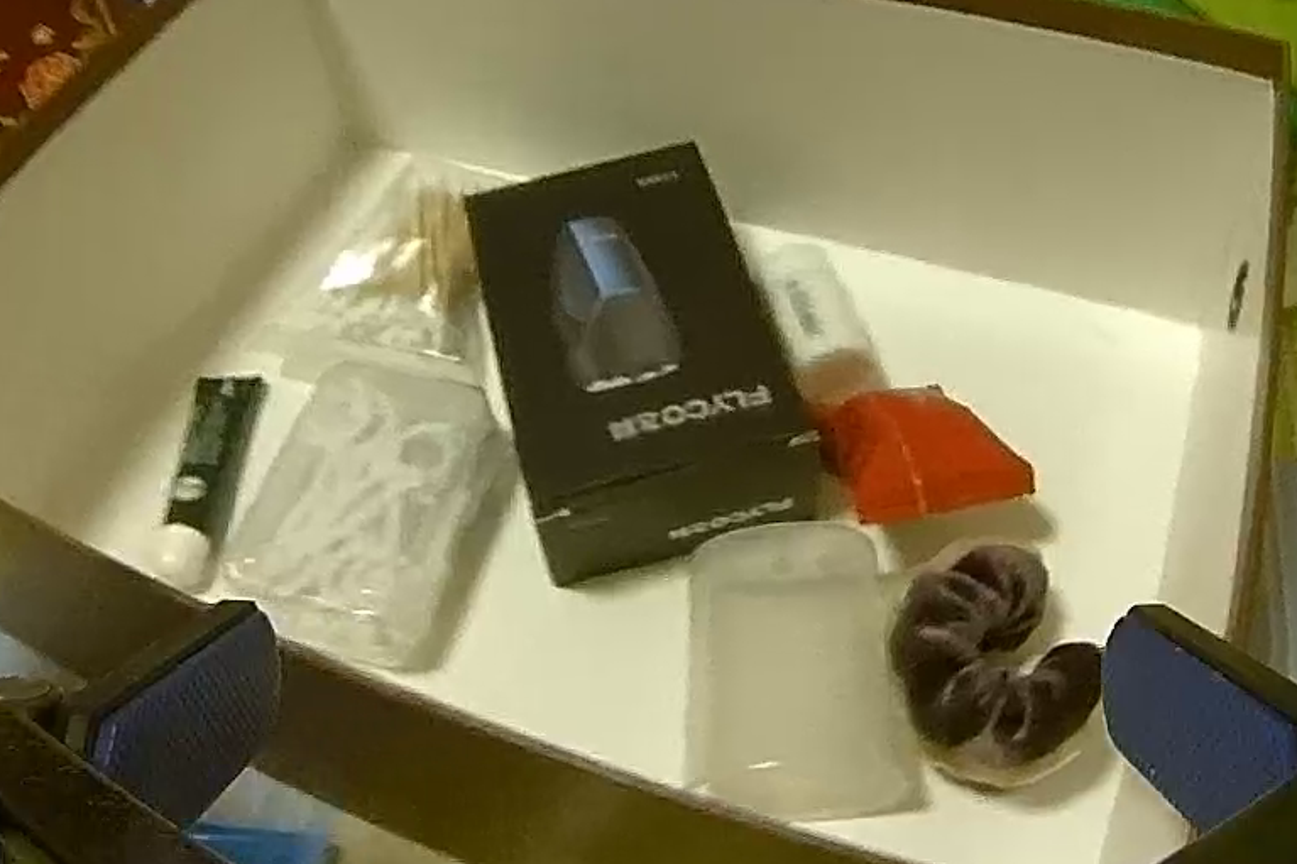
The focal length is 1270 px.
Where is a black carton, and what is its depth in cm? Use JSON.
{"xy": [662, 426], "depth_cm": 33.7}
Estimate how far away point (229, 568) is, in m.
0.349
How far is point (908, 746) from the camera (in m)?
0.296
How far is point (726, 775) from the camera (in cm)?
29.4
